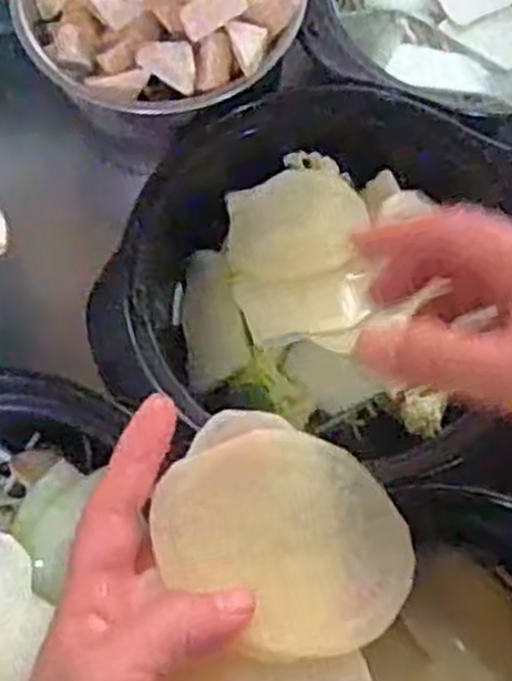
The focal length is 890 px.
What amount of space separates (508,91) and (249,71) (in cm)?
15.0

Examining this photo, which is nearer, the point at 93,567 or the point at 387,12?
the point at 93,567

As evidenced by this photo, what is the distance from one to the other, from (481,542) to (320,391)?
96mm

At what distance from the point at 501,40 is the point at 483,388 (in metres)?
0.266

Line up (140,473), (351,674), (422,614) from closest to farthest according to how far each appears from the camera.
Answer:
(351,674) → (140,473) → (422,614)

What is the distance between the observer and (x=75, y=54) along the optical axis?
40.2 centimetres

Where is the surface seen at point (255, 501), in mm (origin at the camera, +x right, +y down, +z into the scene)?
(0, 52, 293)

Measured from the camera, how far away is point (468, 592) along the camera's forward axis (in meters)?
0.392

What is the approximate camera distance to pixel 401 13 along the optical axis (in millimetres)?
468

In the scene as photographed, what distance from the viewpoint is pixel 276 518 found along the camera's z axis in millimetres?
292

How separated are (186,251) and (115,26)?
111 mm

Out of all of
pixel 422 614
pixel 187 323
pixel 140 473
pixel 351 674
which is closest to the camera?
pixel 351 674

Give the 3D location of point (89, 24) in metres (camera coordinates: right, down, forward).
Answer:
(-0.080, -0.151, 0.417)

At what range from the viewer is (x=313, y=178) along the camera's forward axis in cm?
41.6

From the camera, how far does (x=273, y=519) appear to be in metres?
0.291

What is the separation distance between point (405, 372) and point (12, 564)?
197 millimetres

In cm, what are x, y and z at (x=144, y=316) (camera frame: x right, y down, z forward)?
(-4.8, -1.1, 38.1)

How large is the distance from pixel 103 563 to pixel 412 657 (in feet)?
0.486

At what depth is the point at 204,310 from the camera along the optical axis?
1.412ft

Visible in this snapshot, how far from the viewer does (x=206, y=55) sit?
39.7 cm

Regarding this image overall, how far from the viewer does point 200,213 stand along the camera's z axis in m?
0.430

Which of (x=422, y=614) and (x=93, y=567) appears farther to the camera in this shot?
(x=422, y=614)

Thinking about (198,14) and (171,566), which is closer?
(171,566)
